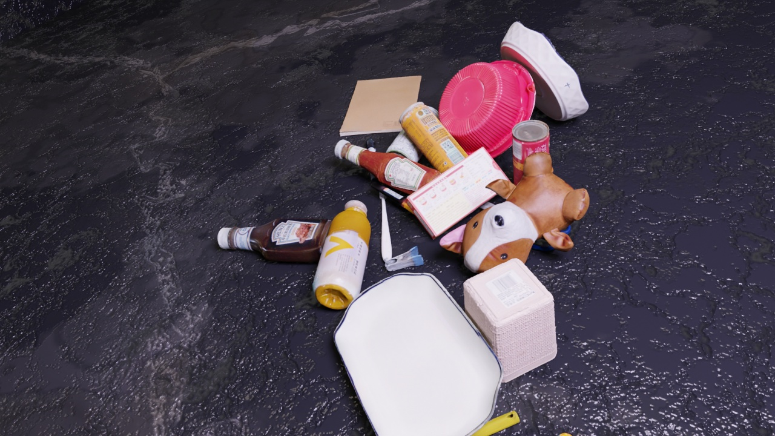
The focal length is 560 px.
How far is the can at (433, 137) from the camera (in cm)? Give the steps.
Edge pixels: (407, 107), (453, 166)
Physical size ~ 12.7 cm
Size in the image = sqrt((453 - 407)**2 + (166 - 107)**2) = 75 px
Distance from the camera = focal length * physical size / size in the image = 560 * 12.7 / 75 = 94.8 cm
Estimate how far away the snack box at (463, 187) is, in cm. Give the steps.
Edge pixels: (417, 218), (496, 162)
Physical size ~ 15.3 cm
Size in the image = sqrt((496 - 417)**2 + (218 - 162)**2) = 97 px
Distance from the camera = focal length * physical size / size in the image = 560 * 15.3 / 97 = 88.3 cm
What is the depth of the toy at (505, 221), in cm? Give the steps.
Edge pixels: (562, 179), (473, 273)
Physical size ~ 17.9 cm
Size in the image = sqrt((562 - 473)**2 + (273 - 179)**2) = 129 px
Distance from the camera = focal length * physical size / size in the image = 560 * 17.9 / 129 = 77.7 cm
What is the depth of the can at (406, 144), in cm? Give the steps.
Edge pixels: (424, 104), (401, 155)
Physical size ~ 10.3 cm
Size in the image = sqrt((424 - 401)**2 + (155 - 104)**2) = 56 px
Distance from the camera = focal length * physical size / size in the image = 560 * 10.3 / 56 = 103.0 cm
